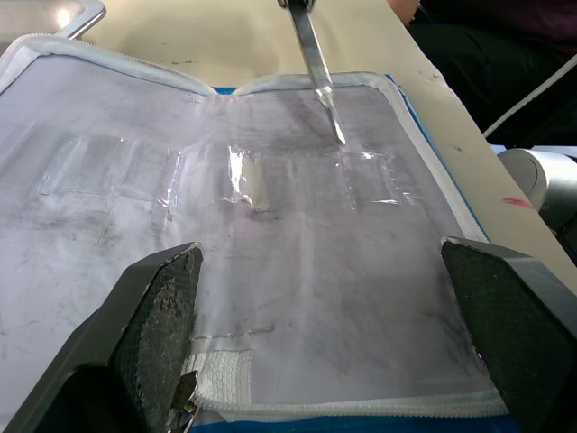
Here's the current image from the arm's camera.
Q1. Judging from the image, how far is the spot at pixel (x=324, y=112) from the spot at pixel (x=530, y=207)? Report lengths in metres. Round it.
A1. roughly 0.09 metres

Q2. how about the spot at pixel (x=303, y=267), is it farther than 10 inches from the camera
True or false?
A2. false

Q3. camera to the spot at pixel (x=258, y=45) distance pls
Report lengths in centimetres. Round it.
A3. roughly 24 centimetres

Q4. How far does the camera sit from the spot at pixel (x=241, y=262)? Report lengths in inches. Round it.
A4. roughly 4 inches

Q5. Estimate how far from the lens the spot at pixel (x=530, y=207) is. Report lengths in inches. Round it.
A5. roughly 5 inches

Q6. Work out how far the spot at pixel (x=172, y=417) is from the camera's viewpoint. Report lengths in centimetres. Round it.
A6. roughly 7 centimetres

